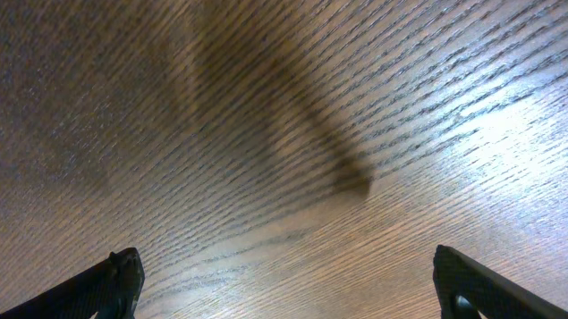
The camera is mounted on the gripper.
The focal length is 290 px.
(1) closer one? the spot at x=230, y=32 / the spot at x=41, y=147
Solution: The spot at x=230, y=32 is nearer.
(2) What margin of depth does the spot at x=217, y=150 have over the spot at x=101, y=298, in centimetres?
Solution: The spot at x=217, y=150 is farther by 3.1 cm.
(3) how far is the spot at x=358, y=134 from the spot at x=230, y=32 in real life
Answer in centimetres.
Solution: It comes to 5.4 cm.
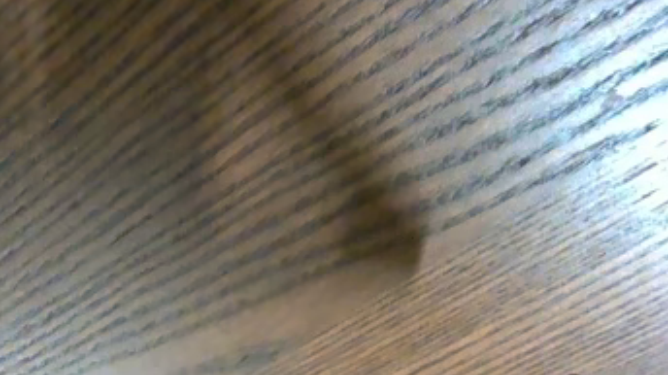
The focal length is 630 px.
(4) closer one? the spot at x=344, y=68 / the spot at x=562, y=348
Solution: The spot at x=344, y=68 is nearer.
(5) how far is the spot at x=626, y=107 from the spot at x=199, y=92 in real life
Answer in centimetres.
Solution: It comes to 6.8 cm.
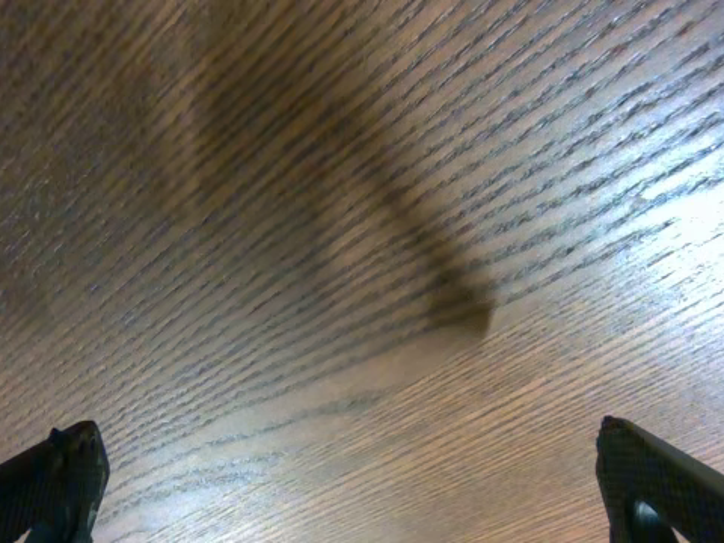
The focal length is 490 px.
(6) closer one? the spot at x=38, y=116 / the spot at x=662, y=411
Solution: The spot at x=38, y=116 is nearer.
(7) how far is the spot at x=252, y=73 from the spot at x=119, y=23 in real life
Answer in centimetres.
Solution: It comes to 2.5 cm.
